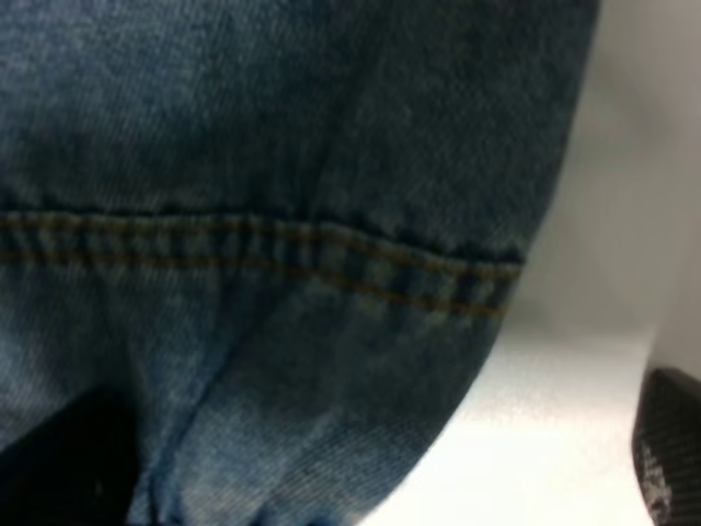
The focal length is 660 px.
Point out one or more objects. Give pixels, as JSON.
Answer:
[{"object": "denim", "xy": [275, 166]}]

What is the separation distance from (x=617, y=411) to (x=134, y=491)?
8.8 centimetres

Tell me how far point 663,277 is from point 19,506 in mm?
106

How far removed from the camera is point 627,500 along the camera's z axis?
13.1 centimetres

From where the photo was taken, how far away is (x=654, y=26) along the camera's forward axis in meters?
0.104

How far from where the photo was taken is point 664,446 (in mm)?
117

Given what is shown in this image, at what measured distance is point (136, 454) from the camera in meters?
0.116

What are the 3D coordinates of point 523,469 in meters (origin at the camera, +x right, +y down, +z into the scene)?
(0.033, 0.040, 0.132)

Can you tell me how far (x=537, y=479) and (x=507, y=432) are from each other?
0.040 ft

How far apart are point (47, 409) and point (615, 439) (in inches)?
4.09

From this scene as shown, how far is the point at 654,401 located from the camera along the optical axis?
0.119 m

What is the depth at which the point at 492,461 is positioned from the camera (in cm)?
13.3

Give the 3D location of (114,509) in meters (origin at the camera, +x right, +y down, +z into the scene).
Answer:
(-0.043, 0.043, 0.119)

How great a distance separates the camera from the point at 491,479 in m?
0.134

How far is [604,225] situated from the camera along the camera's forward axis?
11.4cm
